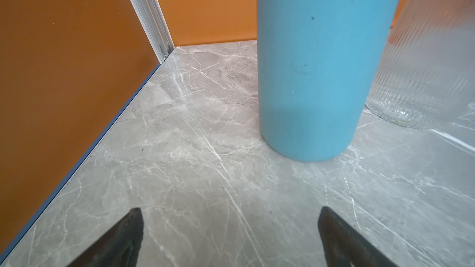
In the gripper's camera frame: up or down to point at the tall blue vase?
Move the hand up.
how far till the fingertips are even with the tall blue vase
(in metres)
Around 0.044 m forward.
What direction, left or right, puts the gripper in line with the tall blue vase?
The tall blue vase? right.
